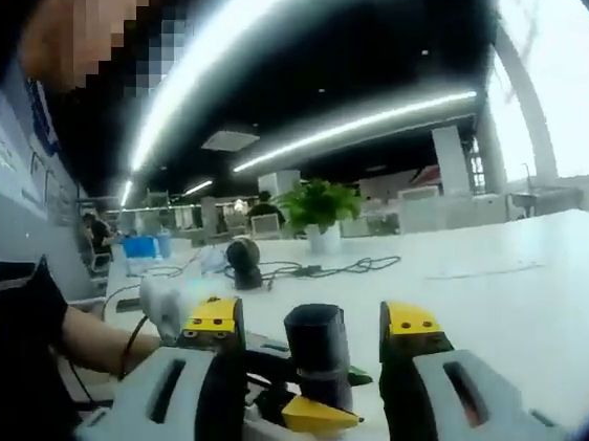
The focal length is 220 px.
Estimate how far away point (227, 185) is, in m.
5.18
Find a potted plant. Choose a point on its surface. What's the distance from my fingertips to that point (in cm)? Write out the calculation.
Where the fingertips would meet: at (338, 287), depth: about 12.8 cm
Potted plant: at (315, 204), depth: about 88.3 cm
Forward = object depth - fingertip depth = 88.3 - 12.8 = 75.5 cm
Right of the fingertips: about -2.9 cm
Down from the fingertips: about -2.4 cm
Total distance = sqrt(forward^2 + right^2 + down^2) = sqrt(75.5^2 + (-2.9)^2 + (-2.4)^2) = 75.6 cm
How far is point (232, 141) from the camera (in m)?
3.87
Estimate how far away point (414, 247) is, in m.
0.78
